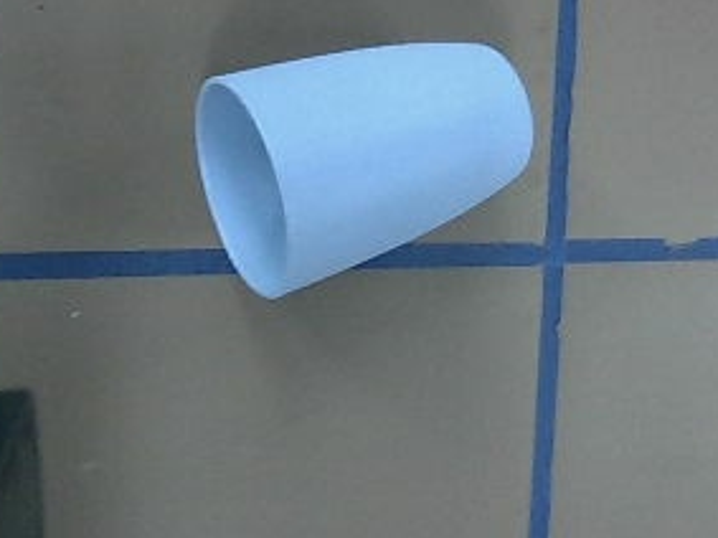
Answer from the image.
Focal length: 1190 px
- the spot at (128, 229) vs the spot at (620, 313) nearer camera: the spot at (128, 229)
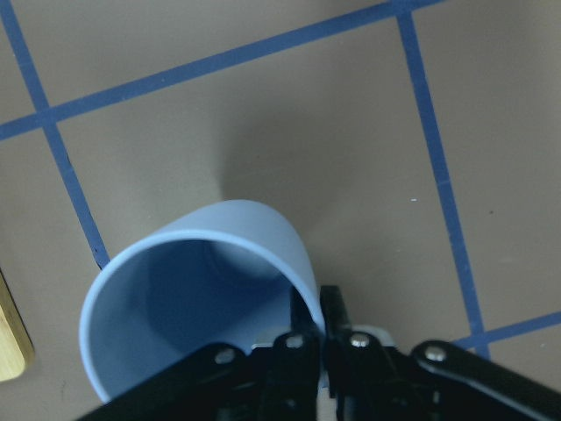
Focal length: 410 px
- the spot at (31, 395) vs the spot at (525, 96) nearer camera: the spot at (525, 96)
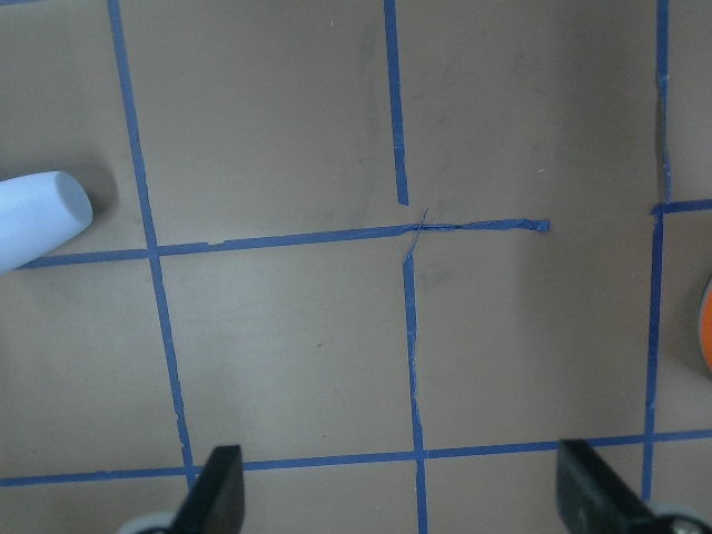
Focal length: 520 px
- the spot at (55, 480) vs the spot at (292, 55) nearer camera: the spot at (292, 55)
